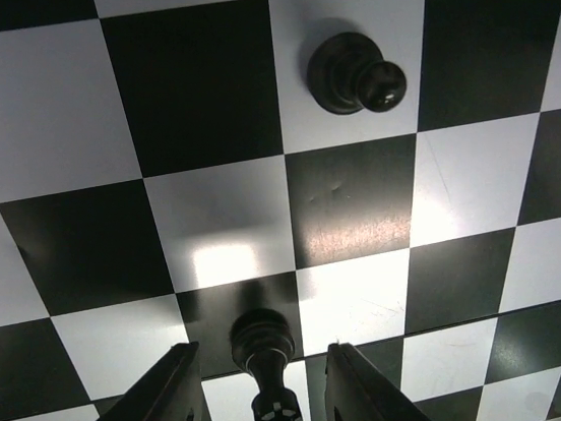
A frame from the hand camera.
From this vantage point, how far off is point 56,186? No need to be exact.
8 cm
Tell me the distance from the viewpoint to point 17,188. No need to be exact.
8 cm
Find the distance between point 170,124 and point 453,130. No need to be exact.
7 cm
Checking: how far is point 11,147 from my camera right now? No need to be exact.
8 cm
How far into the scene is point 189,347, counting from the camera? No need to be exact.
9 cm
Point 170,124 — depth? No need to be exact.
8 cm
please estimate depth for point 199,196
No need to be exact.
9 cm
